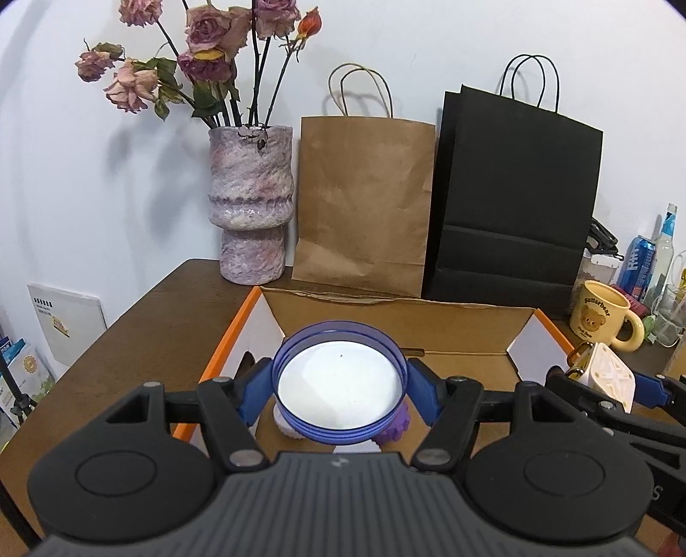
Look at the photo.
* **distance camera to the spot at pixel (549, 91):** 0.40 meters
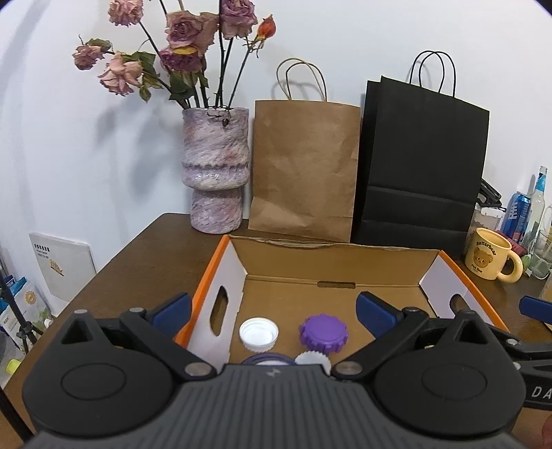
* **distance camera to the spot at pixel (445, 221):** 0.43 meters
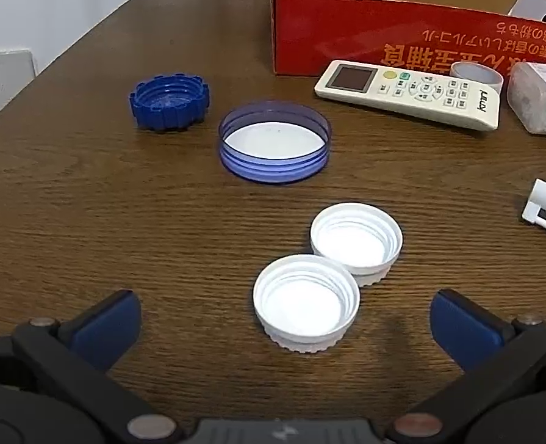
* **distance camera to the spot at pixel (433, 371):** 0.17 meters
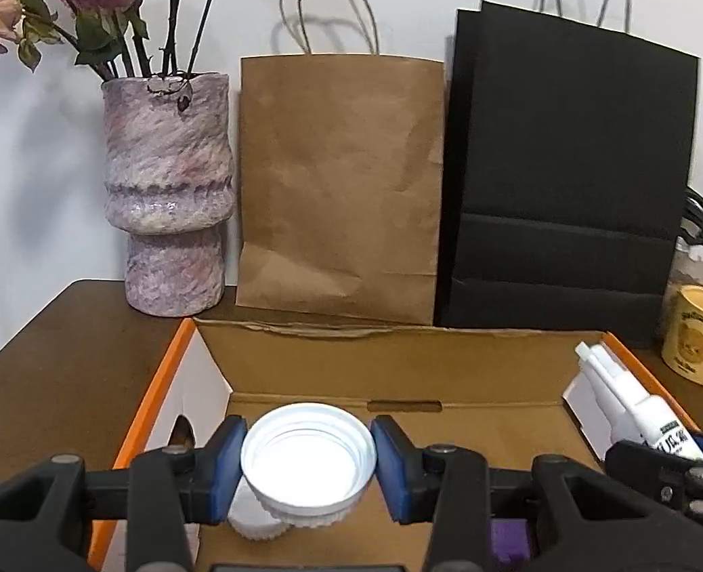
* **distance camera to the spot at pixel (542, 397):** 0.39 meters
